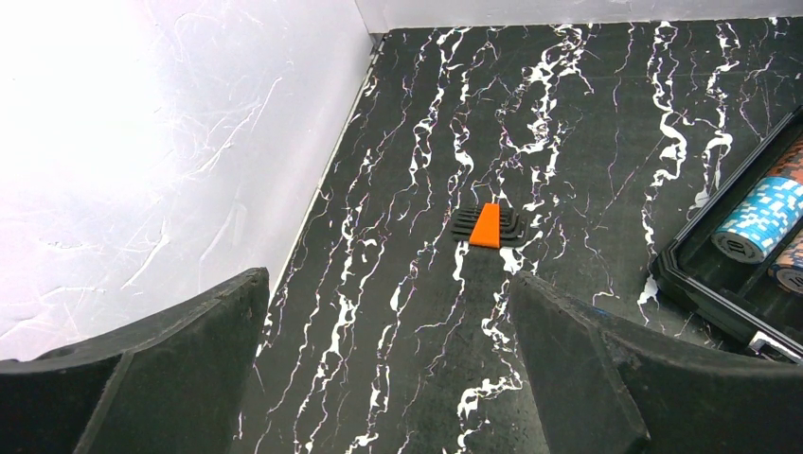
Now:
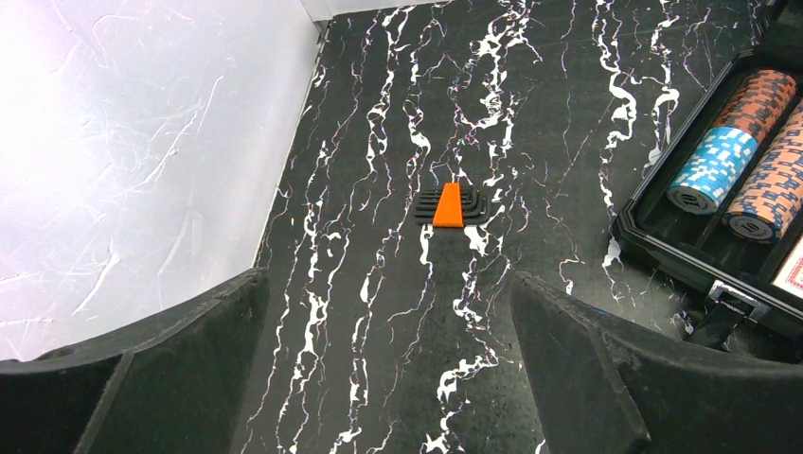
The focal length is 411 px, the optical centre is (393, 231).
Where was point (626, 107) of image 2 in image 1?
[676, 147]
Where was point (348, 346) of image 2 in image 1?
[374, 352]
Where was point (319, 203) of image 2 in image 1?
[358, 209]
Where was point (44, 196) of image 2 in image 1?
[112, 174]
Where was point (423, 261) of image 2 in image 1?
[456, 277]
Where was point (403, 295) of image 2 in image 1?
[433, 308]
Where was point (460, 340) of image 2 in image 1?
[486, 359]
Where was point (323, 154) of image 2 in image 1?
[367, 162]
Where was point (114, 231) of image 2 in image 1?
[167, 214]
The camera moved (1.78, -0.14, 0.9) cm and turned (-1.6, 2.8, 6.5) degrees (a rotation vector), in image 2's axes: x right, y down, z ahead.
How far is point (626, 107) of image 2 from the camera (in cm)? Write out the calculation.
Same point in image 1: (676, 147)
Lens distortion: small
With the camera's turn undone = (676, 147) rotated by (1.6, -2.8, -6.5) degrees = (638, 108)
Parallax in x = 638 - 626 = 12 px
Pixels from centre = 638 - 393 = 245 px
Depth = (focal length * move right - pixels from centre * move ahead) / parallax = (411 * 1.78 - 245 * 0.9) / 12 = (731.58 - 220.5) / 12 = 511.08 / 12 = 42.6 cm
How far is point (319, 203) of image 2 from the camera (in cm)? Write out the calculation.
Same point in image 1: (358, 209)
Lens distortion: small
With the camera's turn undone = (358, 209) rotated by (1.6, -2.8, -6.5) degrees = (335, 203)
Parallax in x = 335 - 319 = 16 px
Pixels from centre = 335 - 393 = -58 px
Depth = (focal length * move right - pixels from centre * move ahead) / parallax = (411 * 1.78 - (-58) * 0.9) / 16 = (731.58 - (-52.2)) / 16 = 783.78 / 16 = 49.0 cm
